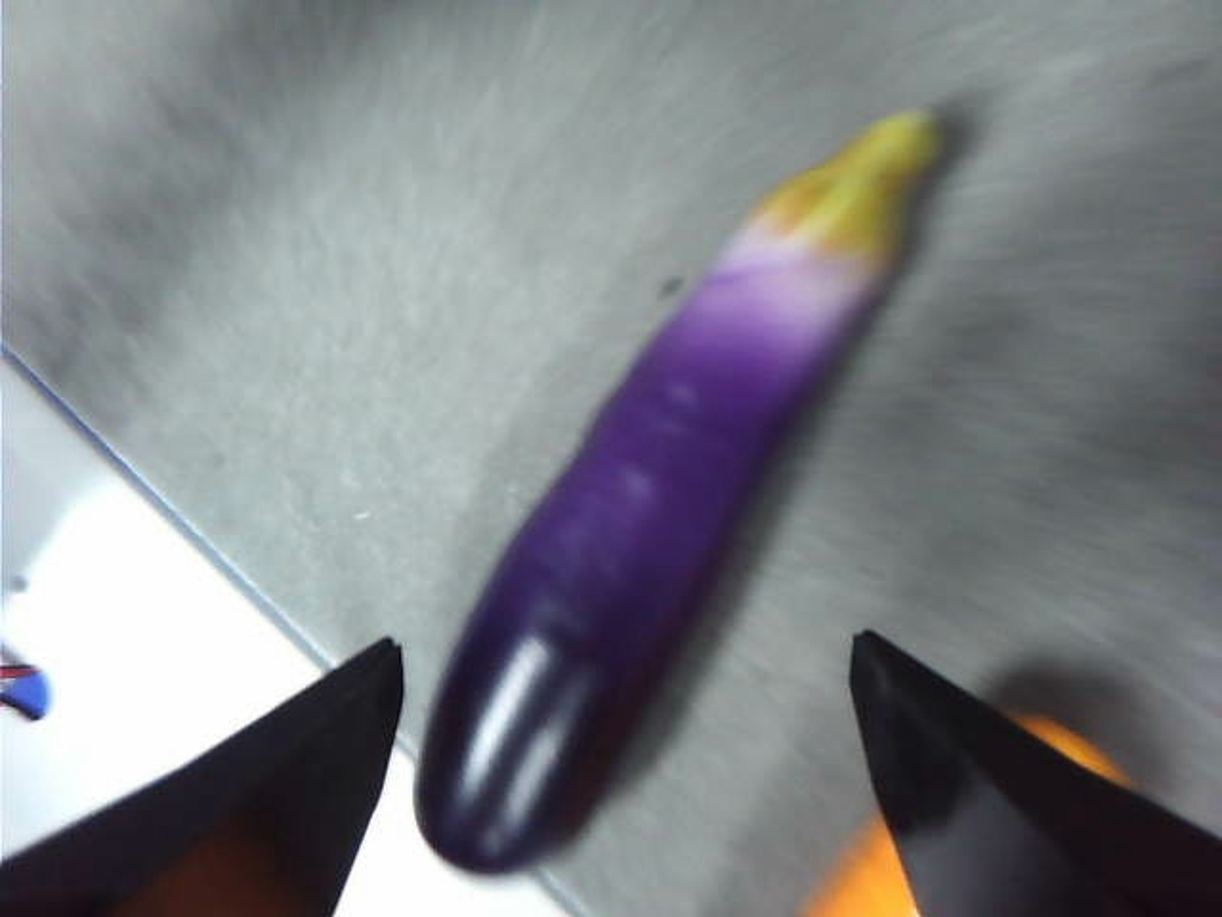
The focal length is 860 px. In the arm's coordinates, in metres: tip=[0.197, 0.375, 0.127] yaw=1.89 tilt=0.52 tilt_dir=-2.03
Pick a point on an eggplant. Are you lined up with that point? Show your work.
Eggplant: at (650, 518)
Spot straight below the gripper: (775, 572)
Error right in the picture ≈ -0.019 m
Error up in the picture ≈ 0.015 m
Picture right, in the arm's axes = (cos(yaw), sin(yaw)) = (cos(1.89), sin(1.89)) = (-0.314, 0.949)
Picture up, in the arm's axes = (-sin(yaw), cos(yaw)) = (-0.949, -0.314)
Move = error right * picture right + error up * picture up = -0.019 * (-0.314, 0.949) + 0.015 * (-0.949, -0.314) = (-0.008, -0.023) m
New position = tip + move = (0.197, 0.375) + (-0.008, -0.023) = (0.189, 0.352) m
Length of the move = sqrt((-0.008)^2 + (-0.023)^2) = 0.024 m
Lined up (within 0.02 m)? 0.024 >= 0.02, so no
